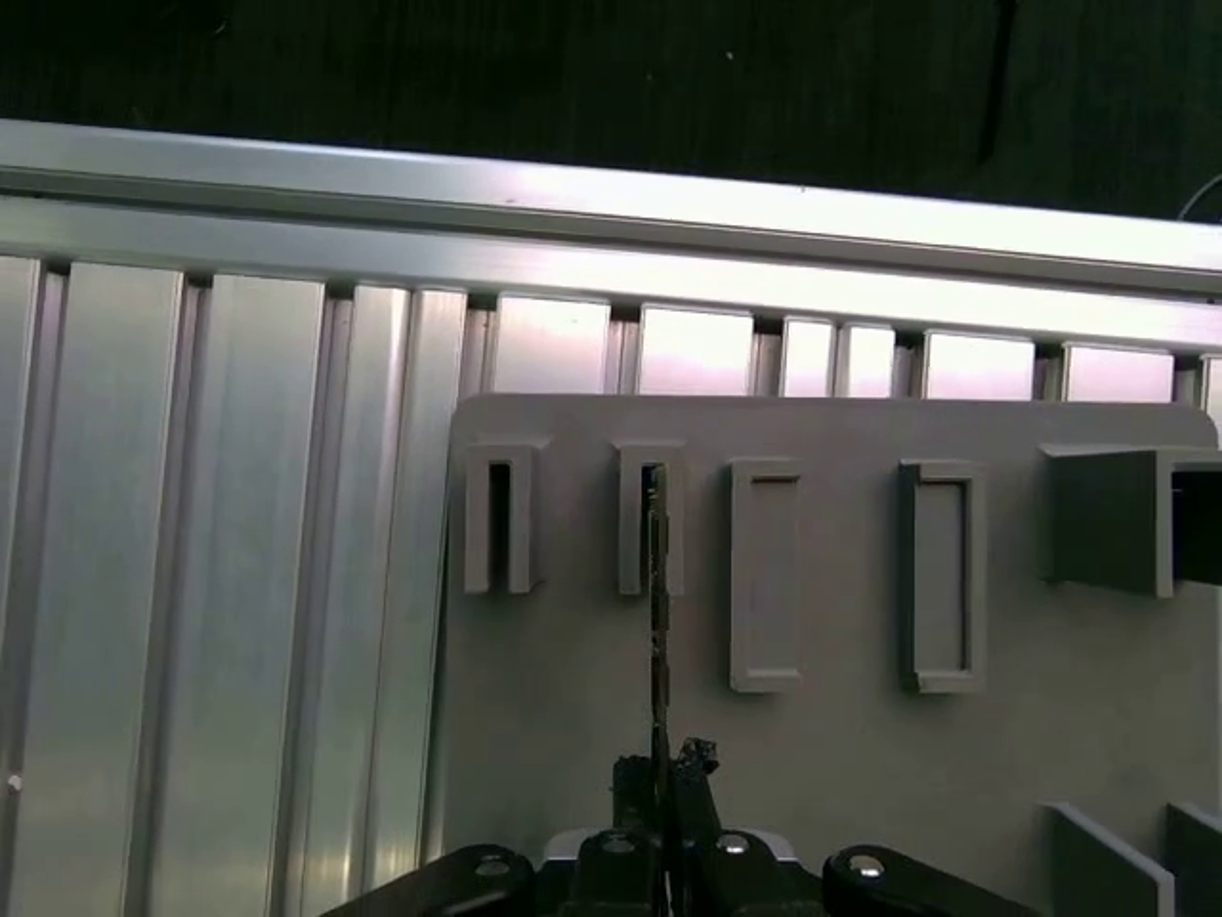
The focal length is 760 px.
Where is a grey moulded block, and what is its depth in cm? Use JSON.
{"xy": [1135, 514], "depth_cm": 17.0}
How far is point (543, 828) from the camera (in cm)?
20.0
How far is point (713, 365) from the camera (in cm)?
20.8
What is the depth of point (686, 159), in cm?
104.6
